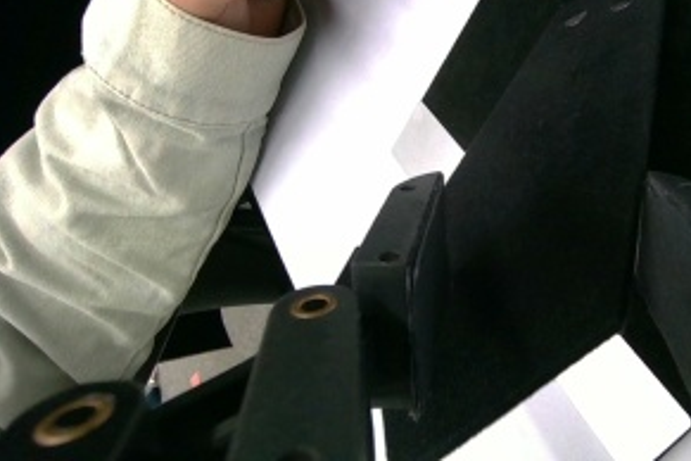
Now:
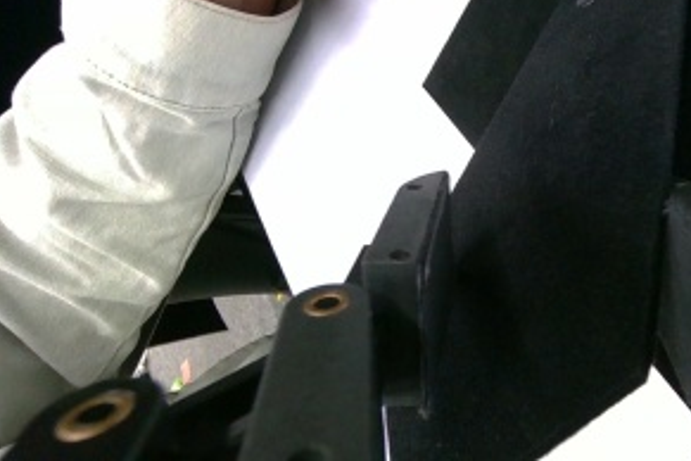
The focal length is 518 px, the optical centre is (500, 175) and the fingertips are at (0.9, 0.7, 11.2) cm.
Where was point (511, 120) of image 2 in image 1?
[503, 121]
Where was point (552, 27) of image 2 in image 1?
[542, 44]
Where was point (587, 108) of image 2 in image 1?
[573, 109]
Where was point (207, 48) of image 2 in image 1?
[217, 69]
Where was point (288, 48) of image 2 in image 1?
[293, 68]
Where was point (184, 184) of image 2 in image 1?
[195, 197]
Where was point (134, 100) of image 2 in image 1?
[148, 119]
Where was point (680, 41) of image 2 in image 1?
[656, 53]
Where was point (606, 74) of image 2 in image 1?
[590, 81]
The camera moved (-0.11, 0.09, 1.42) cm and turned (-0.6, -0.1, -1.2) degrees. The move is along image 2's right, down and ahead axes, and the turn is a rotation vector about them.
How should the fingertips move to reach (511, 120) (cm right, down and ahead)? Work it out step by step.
Match in image 1: (503, 121)
Lens distortion: small
Corrected for the turn = (503, 121) rotated by (0.6, 0.1, 1.2) degrees = (505, 116)
Disparity in x = 505 - 511 = -6 px, too small to triangulate
Depth by eye: about 13.4 cm
Right of the camera = (x - centre x) * depth / focal length = (511 - 500) * 13.4 / 518 = 0.3 cm
Down from the camera = (y - centre y) * depth / focal length = (120 - 175) * 13.4 / 518 = -1.4 cm
Offset = (right, down, depth) - fingertips = (0.3, -1.4, 13.4) - (0.9, 0.7, 11.2) = (-0.6, -2.1, 2.2) cm
Between the fingers? no
